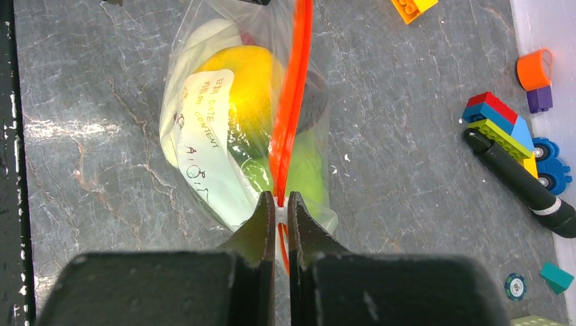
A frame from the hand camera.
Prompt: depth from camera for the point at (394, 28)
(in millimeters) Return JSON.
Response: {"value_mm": 427}

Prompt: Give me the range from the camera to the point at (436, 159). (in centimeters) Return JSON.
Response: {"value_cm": 42.5}

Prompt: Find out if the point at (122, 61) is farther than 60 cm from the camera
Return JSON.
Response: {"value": false}

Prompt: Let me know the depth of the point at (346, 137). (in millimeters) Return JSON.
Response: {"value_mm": 388}

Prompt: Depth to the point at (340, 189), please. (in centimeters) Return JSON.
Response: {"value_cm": 37.8}

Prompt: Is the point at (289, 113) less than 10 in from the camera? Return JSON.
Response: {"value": true}

